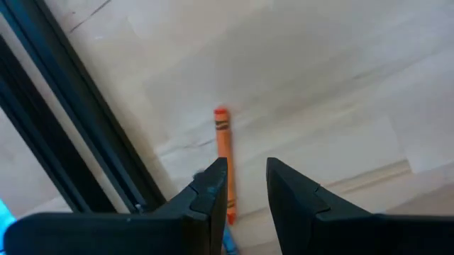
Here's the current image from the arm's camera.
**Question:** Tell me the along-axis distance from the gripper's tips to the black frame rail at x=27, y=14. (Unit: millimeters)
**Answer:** Around 79 millimeters.

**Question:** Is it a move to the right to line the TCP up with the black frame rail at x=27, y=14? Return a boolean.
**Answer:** False

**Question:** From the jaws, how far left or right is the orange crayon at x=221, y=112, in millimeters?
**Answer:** Left by 15 millimeters.

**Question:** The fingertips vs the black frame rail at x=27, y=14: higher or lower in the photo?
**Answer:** Lower.

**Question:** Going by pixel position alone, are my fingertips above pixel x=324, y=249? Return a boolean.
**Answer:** True.

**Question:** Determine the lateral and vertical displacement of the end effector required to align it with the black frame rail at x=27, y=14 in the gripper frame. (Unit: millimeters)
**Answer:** Left by 150 millimeters, up by 76 millimeters.

